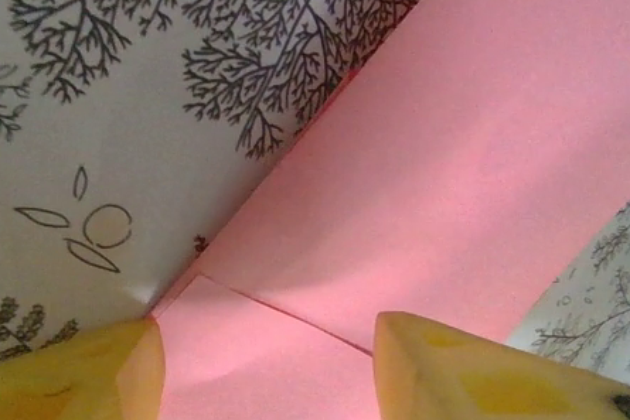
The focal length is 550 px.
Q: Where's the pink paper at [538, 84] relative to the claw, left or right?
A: Right
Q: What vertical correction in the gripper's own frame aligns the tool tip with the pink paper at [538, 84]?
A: Up: 34 mm
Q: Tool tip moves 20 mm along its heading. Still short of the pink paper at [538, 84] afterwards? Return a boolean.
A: True
